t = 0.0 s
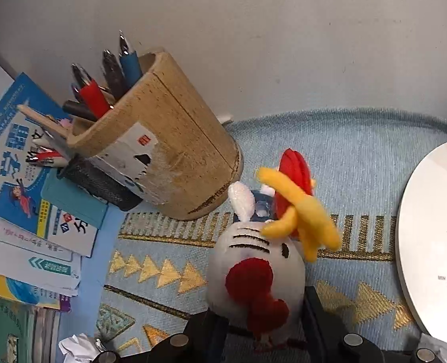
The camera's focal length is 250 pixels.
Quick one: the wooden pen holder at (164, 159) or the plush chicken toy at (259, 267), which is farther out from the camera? wooden pen holder
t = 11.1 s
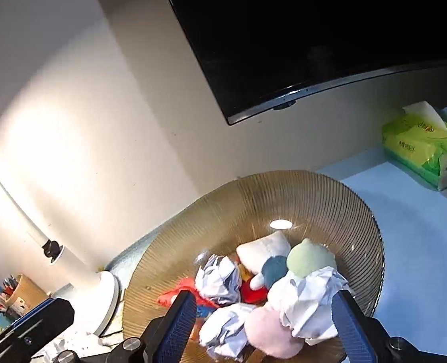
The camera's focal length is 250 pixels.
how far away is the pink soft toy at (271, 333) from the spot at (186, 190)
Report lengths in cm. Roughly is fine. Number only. 27
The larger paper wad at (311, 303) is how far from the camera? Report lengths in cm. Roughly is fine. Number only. 14
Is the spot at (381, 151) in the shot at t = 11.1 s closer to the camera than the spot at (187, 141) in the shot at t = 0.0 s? No
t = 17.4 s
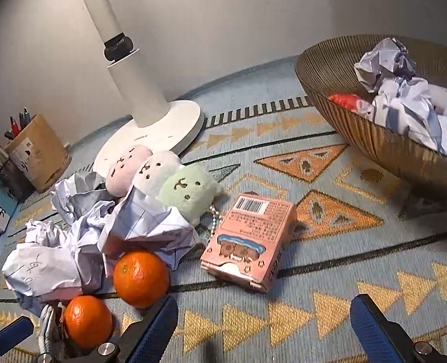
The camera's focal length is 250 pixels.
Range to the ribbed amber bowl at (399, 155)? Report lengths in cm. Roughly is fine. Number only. 10
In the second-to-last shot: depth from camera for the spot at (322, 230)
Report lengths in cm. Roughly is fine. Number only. 24
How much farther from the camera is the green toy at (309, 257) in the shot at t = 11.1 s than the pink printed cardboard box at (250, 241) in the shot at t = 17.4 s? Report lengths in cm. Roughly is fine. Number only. 7
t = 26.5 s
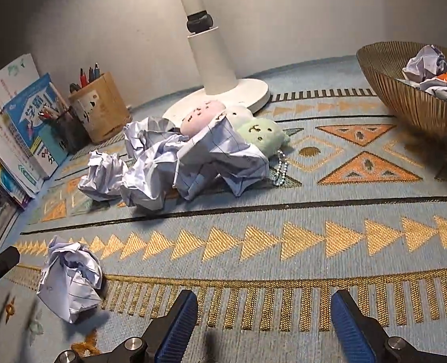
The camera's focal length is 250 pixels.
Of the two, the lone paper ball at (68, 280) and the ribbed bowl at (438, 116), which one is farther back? lone paper ball
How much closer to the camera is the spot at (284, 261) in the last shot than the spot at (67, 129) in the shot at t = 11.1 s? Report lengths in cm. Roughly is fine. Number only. 19
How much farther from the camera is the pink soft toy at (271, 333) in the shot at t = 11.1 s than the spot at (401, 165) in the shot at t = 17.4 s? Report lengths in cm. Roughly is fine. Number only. 6
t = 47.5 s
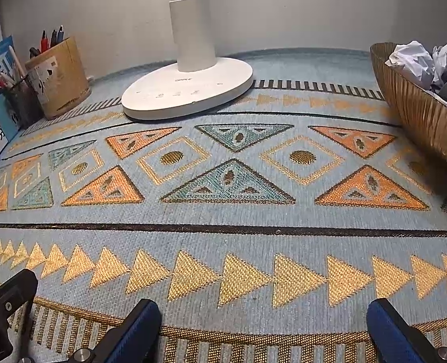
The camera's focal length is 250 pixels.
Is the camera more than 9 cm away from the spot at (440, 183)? Yes
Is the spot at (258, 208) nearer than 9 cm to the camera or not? No
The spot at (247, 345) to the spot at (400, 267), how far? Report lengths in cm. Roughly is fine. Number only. 9
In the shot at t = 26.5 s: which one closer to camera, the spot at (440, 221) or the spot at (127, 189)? spot at (440, 221)
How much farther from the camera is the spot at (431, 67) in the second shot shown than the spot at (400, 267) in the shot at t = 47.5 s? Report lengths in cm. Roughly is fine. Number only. 10
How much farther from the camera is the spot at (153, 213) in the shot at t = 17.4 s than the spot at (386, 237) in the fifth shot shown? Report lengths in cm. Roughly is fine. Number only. 3
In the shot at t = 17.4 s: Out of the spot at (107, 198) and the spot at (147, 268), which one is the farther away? spot at (107, 198)
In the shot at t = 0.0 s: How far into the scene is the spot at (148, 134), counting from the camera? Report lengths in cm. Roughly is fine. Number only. 12
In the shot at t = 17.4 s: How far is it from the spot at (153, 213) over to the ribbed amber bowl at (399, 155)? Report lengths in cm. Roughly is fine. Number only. 15
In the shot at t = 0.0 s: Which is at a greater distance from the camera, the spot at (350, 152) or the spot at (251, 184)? spot at (251, 184)
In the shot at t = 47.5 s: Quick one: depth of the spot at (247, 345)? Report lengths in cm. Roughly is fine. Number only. 9
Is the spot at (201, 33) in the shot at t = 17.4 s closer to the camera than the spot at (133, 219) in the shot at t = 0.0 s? No
